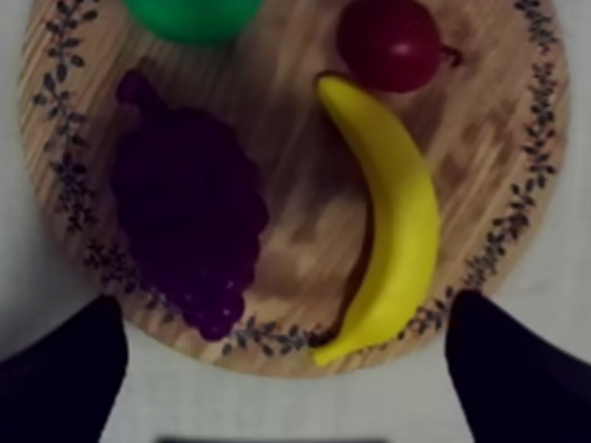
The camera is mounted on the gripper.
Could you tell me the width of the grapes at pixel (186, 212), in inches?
That'd be about 2.4 in.
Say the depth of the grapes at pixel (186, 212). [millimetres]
Depth: 207 mm.
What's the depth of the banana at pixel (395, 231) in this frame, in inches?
I'd estimate 9.5 in.
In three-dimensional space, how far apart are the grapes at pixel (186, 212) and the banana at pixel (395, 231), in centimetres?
Straight line: 9.9 cm.
